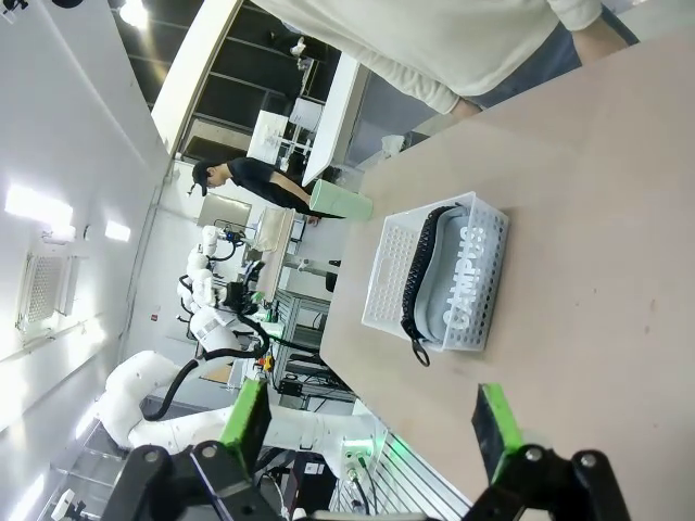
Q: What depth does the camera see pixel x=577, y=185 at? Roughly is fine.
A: approx. 16in
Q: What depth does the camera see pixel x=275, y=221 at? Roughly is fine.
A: approx. 97in
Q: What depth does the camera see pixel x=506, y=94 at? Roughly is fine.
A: approx. 25in
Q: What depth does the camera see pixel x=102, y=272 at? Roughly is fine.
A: approx. 138in
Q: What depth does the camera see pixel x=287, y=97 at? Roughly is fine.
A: approx. 200in
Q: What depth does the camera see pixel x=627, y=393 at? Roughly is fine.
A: approx. 11in
